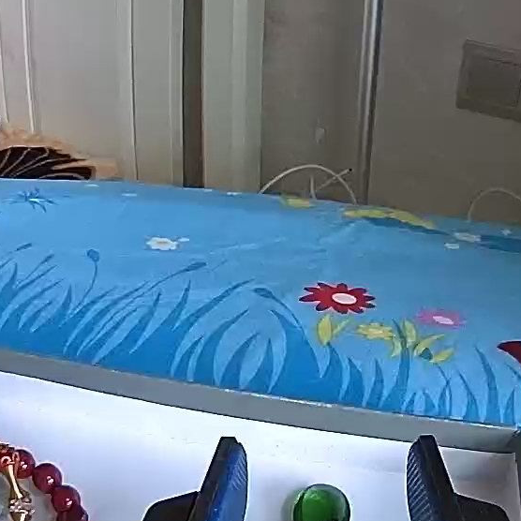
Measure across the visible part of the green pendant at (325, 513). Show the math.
Real size ≈ 2.1 cm
Opposite edges: (291, 516), (350, 511)
Size in the image = √((350 − 291)² + (516 − 511)²) = 59 px
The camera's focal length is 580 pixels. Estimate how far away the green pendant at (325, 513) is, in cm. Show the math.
Depth = focal length × real size ÷ size in the image = 580 × 2.1 ÷ 59 = 20.6 cm
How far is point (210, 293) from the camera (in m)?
0.331
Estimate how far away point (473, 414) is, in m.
0.262
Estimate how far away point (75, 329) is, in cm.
29.5
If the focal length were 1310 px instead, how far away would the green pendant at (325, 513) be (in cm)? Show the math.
Depth = focal length × real size ÷ size in the image = 1310 × 2.1 ÷ 59 = 46.6 cm
